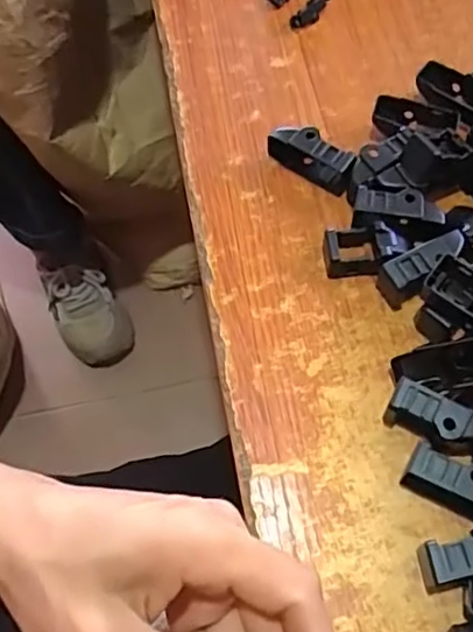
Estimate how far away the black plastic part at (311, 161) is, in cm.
37.2
